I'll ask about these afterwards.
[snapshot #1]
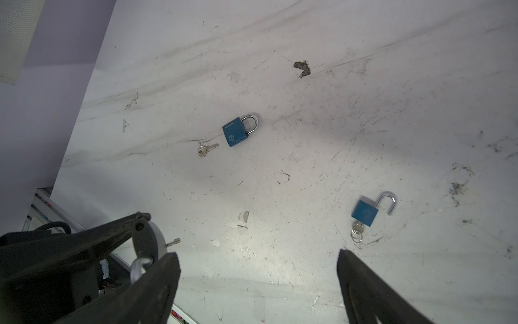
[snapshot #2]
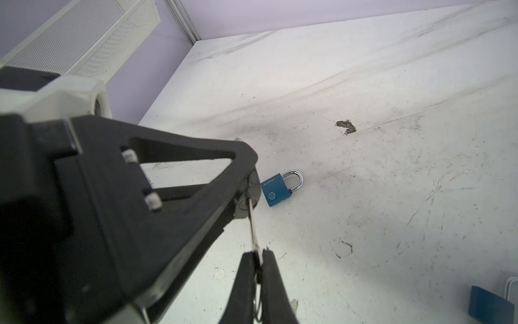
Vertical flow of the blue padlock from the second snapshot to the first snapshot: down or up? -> Up
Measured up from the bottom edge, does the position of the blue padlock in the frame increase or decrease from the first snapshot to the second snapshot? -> Decrease
